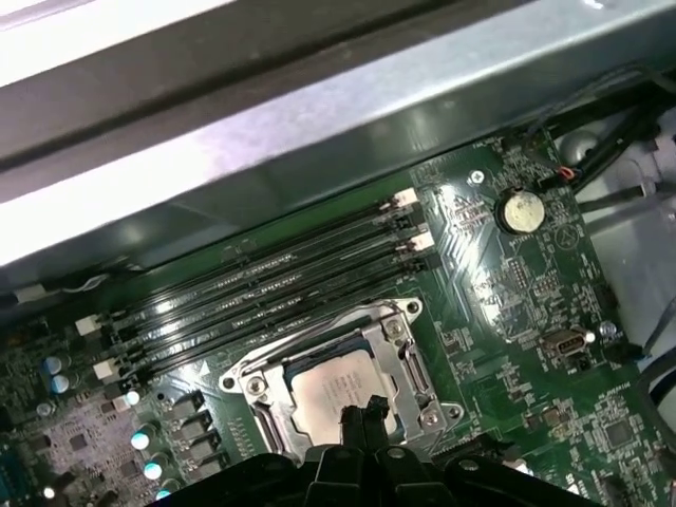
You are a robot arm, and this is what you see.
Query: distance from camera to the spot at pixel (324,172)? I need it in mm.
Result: 142
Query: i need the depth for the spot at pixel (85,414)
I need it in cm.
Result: 19.5
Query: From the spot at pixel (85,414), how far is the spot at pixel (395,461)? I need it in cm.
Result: 16.2
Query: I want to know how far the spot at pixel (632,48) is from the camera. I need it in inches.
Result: 5.6
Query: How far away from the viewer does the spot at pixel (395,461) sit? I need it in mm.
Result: 106
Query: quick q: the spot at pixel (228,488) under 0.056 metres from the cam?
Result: no
